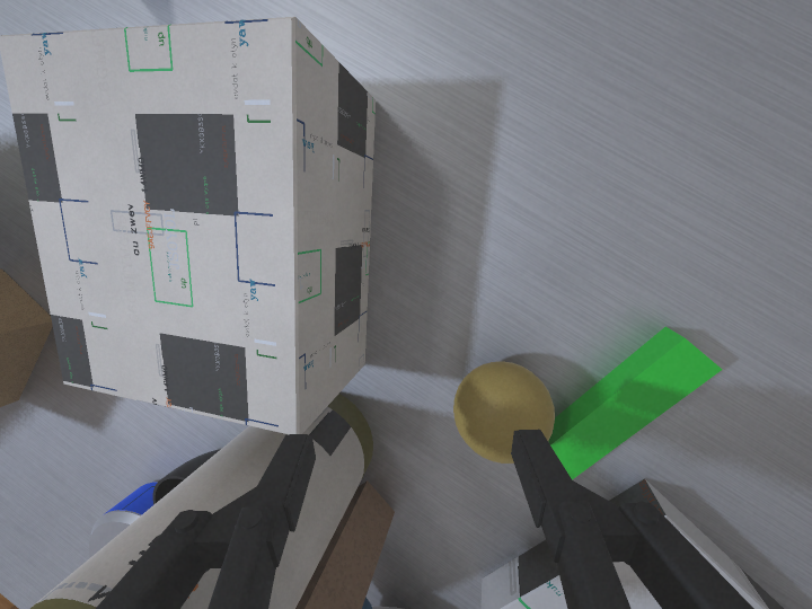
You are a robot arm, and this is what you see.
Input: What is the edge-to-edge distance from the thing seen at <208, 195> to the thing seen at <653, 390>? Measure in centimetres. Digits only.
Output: 9.2
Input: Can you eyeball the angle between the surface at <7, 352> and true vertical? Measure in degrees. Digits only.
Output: 0
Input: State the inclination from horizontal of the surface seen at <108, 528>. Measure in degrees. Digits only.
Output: 2
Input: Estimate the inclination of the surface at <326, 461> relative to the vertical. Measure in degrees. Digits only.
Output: 0
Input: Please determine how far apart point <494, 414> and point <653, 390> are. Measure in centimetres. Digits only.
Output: 6.8
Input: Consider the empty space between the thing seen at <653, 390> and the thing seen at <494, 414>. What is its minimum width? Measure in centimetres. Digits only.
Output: 0.7
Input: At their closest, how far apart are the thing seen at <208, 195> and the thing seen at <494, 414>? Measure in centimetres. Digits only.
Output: 5.1
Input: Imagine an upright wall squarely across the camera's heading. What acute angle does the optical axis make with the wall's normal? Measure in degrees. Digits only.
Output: 71
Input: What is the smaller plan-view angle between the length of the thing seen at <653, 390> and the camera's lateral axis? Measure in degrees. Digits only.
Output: 51
